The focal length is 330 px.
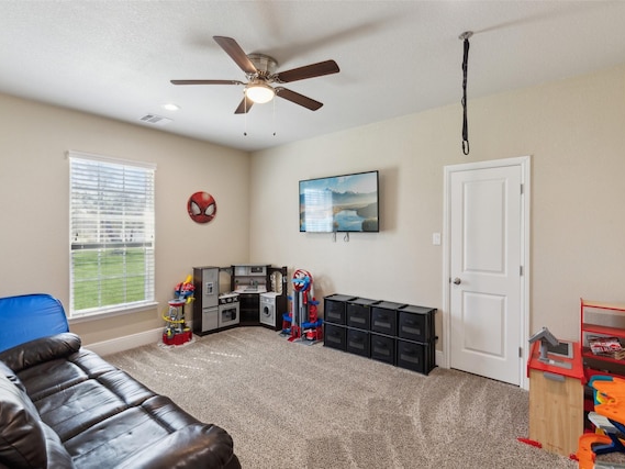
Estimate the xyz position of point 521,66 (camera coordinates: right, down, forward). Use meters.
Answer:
(1.67, -1.34, 2.59)

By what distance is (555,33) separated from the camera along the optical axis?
2156 millimetres

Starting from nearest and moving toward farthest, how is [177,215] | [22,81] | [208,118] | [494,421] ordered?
[494,421]
[22,81]
[208,118]
[177,215]

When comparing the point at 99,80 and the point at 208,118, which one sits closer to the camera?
the point at 99,80

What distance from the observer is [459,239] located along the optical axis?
334 centimetres

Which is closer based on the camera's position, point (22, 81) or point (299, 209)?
point (22, 81)

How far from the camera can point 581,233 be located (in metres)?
2.71

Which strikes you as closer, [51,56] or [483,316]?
[51,56]

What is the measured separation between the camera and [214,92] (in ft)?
10.1

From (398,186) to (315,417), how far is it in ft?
8.36

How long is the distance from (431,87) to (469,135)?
2.20ft

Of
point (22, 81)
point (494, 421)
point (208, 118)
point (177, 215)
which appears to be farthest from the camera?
point (177, 215)

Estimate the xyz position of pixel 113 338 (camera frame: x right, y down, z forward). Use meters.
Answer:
(-2.35, 1.24, 3.87)

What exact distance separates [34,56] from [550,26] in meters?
3.66

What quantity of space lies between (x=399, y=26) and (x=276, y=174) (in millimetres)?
3200

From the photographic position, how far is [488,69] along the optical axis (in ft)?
8.70

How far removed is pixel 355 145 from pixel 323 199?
0.80 meters

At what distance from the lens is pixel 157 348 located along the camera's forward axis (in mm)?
3981

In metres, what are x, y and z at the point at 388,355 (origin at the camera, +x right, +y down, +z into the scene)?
(0.83, 1.31, 3.53)

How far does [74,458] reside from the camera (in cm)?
142

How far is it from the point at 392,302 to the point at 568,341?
5.37ft

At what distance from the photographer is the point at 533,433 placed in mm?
2190

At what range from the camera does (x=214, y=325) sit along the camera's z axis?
4559 mm
